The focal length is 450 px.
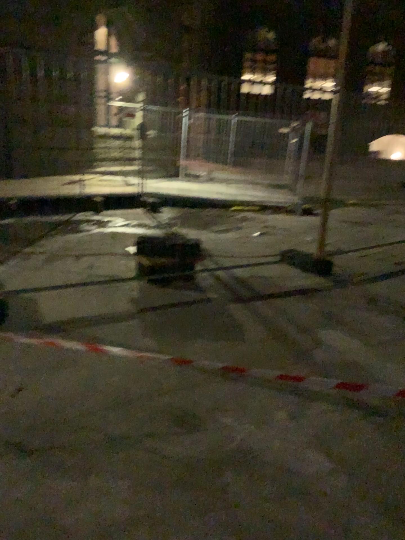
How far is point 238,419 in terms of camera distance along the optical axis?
229 centimetres

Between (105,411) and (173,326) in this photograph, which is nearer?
(105,411)

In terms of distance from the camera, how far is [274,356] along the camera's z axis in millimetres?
2979

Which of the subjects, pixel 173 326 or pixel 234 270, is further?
pixel 234 270

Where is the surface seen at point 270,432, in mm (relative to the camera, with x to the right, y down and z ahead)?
(335, 825, 2199)

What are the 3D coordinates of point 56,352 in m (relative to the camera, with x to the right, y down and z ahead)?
(-0.93, 0.57, 2.89)

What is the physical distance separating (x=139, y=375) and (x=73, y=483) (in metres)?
0.89

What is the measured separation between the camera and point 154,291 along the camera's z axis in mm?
4086

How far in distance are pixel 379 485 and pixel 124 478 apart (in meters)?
1.07

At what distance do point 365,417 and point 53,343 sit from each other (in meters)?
1.98

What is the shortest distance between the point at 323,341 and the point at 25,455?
209cm

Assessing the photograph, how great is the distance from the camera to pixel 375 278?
474cm

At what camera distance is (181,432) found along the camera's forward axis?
85.4 inches

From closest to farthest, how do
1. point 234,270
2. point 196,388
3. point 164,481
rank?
point 164,481 < point 196,388 < point 234,270

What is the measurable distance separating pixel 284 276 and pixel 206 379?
2245 mm

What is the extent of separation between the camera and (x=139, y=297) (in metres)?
3.92

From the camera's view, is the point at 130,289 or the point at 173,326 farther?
the point at 130,289

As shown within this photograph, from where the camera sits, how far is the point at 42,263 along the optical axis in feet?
15.4

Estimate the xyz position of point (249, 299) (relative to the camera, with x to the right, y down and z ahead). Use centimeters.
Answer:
(42, 31, 398)

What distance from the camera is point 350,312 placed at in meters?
3.83

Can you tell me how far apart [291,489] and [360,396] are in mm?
870

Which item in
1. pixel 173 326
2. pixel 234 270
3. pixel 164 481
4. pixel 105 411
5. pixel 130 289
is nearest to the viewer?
pixel 164 481

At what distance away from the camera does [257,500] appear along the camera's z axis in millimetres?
1786
